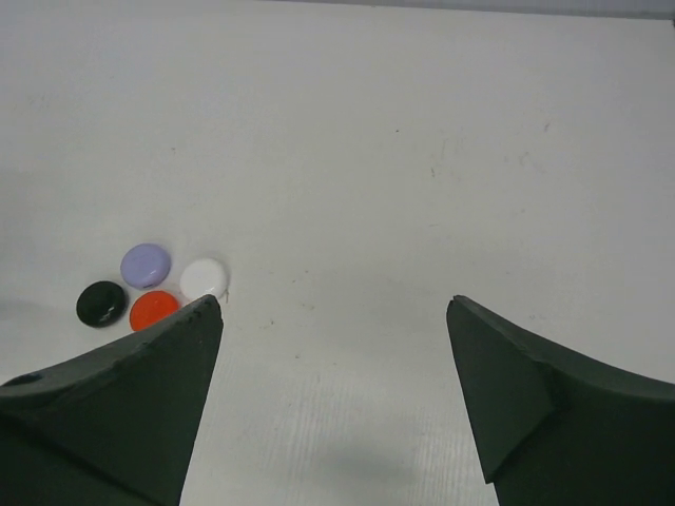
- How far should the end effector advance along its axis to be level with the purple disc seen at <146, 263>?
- 0.181 m
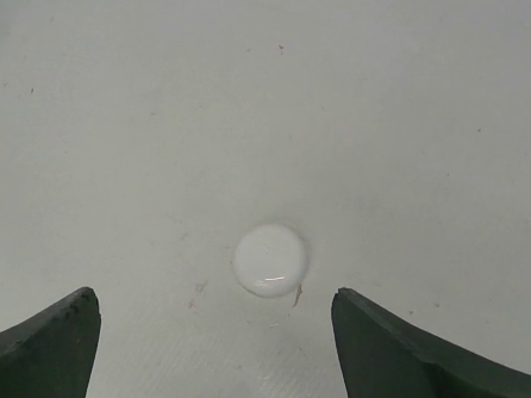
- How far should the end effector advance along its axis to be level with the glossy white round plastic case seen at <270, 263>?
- 0.106 m
